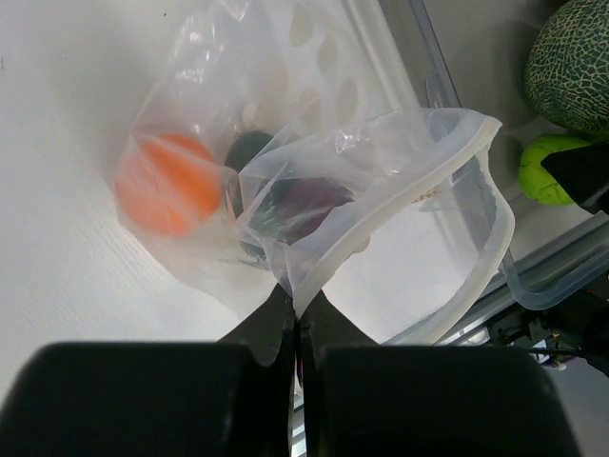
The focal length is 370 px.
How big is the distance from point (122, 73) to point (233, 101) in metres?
0.089

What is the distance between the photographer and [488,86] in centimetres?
37.8

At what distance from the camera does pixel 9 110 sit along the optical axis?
0.278 meters

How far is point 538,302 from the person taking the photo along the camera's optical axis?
35.7 cm

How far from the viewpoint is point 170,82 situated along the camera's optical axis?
302mm

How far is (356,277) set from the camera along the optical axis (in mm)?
395

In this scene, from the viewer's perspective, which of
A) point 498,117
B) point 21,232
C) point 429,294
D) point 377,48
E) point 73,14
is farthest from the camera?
point 429,294

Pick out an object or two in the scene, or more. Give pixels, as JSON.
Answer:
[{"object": "dark red plum", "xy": [304, 204]}, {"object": "zip-top bag", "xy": [314, 142]}]

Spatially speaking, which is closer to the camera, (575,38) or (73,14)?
(73,14)

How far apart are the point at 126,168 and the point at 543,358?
0.565 metres

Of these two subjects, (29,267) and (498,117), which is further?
(498,117)

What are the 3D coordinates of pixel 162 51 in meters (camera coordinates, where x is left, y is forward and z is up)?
(0.115, 0.294, 0.144)

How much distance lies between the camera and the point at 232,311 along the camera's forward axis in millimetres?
368

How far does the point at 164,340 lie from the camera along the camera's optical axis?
14.03 inches

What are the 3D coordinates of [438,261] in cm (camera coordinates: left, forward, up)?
(-14.9, 41.8, -3.3)

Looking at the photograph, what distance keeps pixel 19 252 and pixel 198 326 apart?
0.163 m

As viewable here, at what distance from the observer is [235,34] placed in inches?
12.01

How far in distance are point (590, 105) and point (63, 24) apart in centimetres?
42.4
